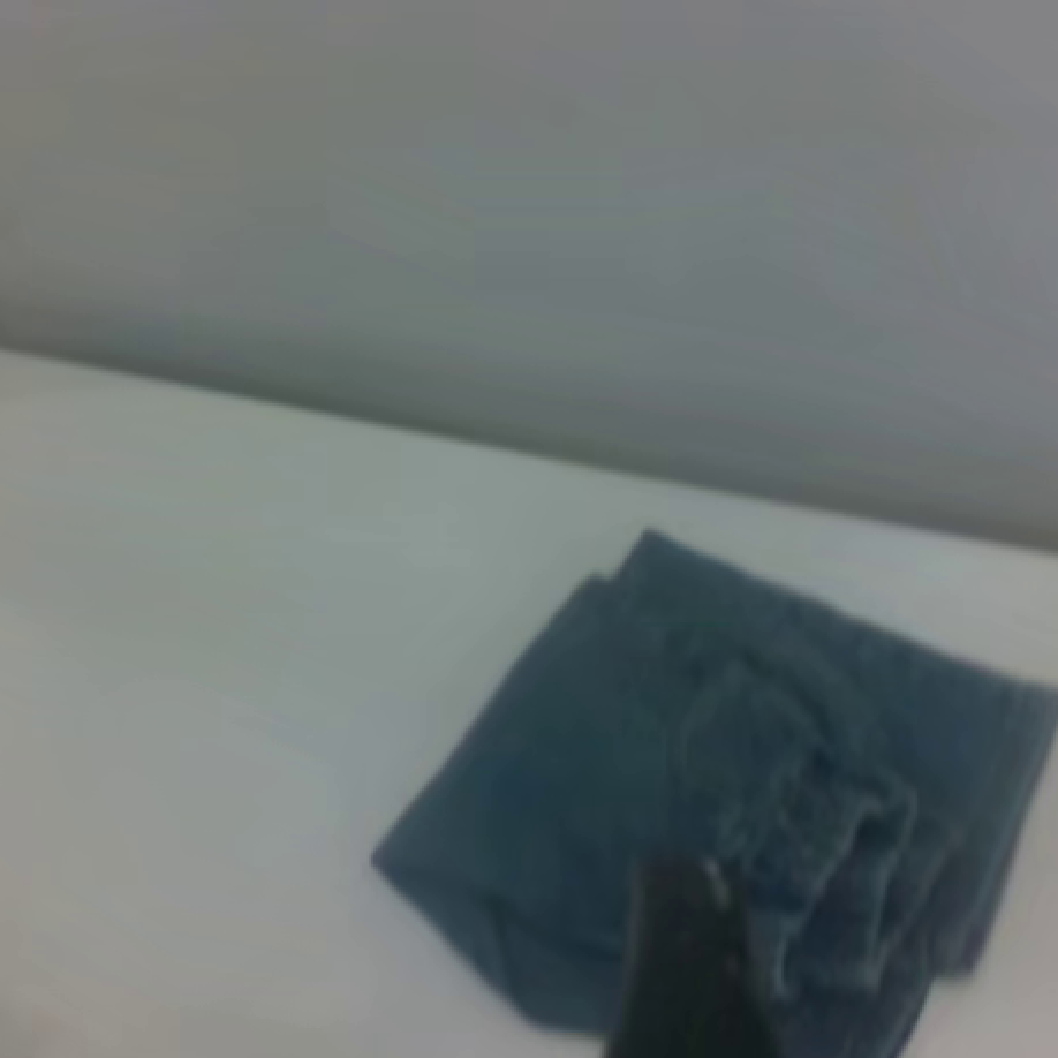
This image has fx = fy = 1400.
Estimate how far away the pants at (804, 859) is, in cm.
68.5
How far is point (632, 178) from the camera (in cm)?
83.1
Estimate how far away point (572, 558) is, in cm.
88.8
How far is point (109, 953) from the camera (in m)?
0.732
